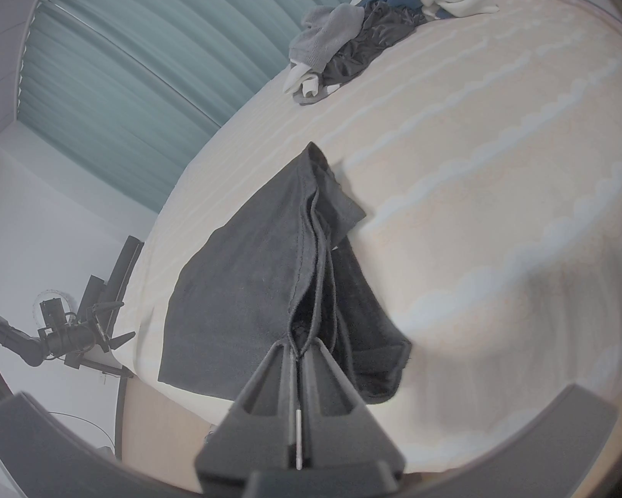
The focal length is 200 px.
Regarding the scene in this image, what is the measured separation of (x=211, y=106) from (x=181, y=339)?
5.806 ft

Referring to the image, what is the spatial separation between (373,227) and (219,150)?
2.565ft

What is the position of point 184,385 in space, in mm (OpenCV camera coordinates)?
(-141, 161, 177)

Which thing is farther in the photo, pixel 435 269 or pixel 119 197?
pixel 119 197

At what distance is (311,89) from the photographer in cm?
29.0

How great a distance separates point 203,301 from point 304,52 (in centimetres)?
40.7

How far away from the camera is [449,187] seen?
11.8 centimetres

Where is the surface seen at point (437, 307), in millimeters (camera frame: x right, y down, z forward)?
(69, 32, 98)

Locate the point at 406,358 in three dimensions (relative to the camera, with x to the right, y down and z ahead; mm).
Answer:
(50, 57, 92)

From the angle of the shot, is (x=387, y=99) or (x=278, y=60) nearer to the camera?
(x=387, y=99)

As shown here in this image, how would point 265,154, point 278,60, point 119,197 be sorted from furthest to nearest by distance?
point 119,197
point 278,60
point 265,154

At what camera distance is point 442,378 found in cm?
8.1

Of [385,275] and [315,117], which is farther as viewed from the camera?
[315,117]

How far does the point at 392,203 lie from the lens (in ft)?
0.465

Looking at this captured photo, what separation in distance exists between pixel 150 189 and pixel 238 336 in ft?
8.566

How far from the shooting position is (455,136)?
12.7cm

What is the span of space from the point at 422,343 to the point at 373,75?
0.355 m

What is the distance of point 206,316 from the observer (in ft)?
0.651

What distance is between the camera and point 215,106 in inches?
50.01

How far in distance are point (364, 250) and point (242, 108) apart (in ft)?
4.258

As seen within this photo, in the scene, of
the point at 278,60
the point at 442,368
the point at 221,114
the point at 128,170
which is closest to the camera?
the point at 442,368

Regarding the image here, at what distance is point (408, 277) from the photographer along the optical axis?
11.4 centimetres

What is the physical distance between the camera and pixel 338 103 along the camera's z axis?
26.5cm
